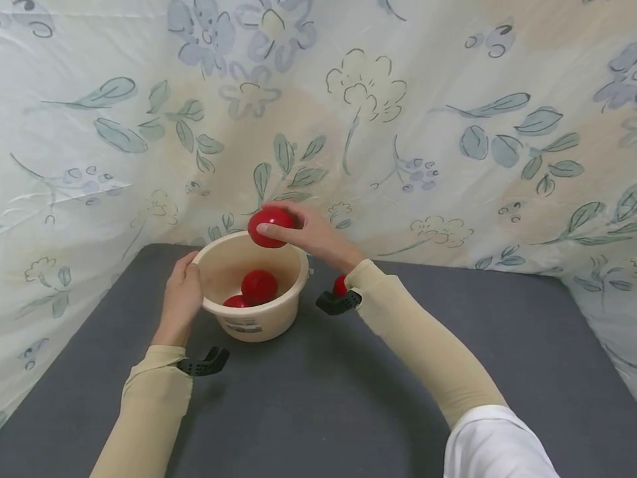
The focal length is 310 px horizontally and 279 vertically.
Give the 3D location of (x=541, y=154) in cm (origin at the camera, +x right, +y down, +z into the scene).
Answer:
(36.3, -15.3, 49.2)

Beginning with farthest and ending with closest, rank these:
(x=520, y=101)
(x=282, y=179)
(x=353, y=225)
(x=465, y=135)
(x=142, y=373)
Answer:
(x=353, y=225) > (x=282, y=179) > (x=465, y=135) > (x=520, y=101) > (x=142, y=373)

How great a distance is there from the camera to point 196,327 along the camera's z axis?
2.095ft

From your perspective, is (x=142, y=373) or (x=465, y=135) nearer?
(x=142, y=373)

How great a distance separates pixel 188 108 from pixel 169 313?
0.35 meters

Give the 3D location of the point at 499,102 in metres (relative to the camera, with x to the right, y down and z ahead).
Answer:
(0.267, -0.224, 0.448)

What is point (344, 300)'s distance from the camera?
0.41 metres

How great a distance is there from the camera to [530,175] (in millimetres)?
525

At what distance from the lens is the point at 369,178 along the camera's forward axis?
0.56m

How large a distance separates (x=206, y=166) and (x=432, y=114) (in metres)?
0.38

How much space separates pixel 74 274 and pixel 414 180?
2.036 ft

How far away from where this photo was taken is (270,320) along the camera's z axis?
51.9 cm

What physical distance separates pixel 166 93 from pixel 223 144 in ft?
0.36

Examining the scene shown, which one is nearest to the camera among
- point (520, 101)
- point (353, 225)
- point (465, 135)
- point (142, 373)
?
point (142, 373)

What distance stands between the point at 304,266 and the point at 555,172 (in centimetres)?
46.7

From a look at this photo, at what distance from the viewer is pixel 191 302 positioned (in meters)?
0.45

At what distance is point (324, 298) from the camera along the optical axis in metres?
0.42

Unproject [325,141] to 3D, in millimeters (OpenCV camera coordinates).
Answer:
(12, -177, 507)

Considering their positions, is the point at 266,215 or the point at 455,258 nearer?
the point at 266,215

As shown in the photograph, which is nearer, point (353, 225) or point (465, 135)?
point (465, 135)

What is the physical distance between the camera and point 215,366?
0.43m

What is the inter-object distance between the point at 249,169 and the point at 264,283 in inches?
9.19

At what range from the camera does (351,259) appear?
1.367 ft
